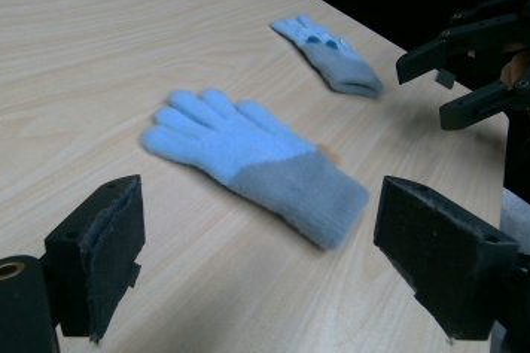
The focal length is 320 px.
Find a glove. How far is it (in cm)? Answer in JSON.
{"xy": [222, 137], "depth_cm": 19.2}
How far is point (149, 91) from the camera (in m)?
0.215
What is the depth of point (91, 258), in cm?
6.4
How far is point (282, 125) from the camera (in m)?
0.217
